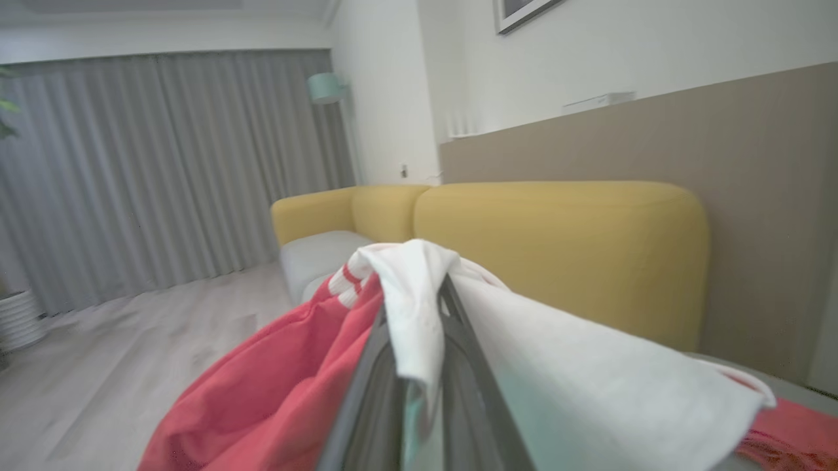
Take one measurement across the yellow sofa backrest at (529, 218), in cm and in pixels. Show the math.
Real span ≈ 103.0 cm
Edges: (435, 187), (705, 277)
Span in the image = √((705 − 435)² + (277 − 187)²) = 285 px
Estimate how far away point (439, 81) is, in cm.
181.9
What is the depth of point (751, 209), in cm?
70.3
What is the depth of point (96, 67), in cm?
256.4
